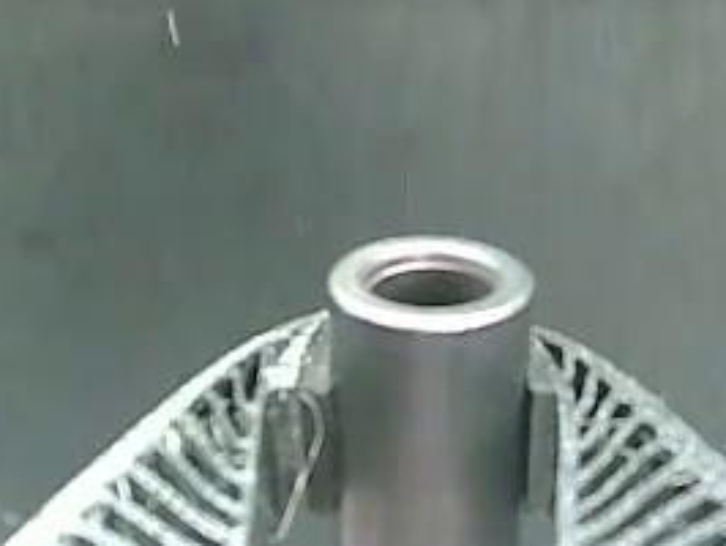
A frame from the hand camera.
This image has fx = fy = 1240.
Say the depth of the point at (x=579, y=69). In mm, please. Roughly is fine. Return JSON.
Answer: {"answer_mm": 303}
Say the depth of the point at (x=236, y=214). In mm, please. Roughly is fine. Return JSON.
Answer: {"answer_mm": 310}
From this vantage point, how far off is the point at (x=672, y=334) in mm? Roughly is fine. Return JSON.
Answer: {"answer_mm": 283}
